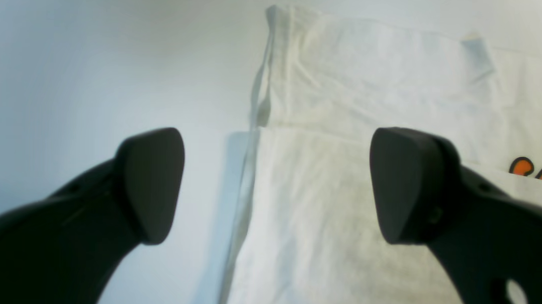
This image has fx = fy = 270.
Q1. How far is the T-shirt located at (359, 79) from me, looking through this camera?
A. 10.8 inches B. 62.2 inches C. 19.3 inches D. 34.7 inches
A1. A

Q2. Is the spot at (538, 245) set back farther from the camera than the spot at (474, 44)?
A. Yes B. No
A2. B

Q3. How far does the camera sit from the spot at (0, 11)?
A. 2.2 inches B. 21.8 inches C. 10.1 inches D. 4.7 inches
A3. C

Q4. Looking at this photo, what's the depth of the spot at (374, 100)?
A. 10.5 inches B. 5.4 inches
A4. A

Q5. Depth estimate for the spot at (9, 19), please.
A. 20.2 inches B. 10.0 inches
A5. B

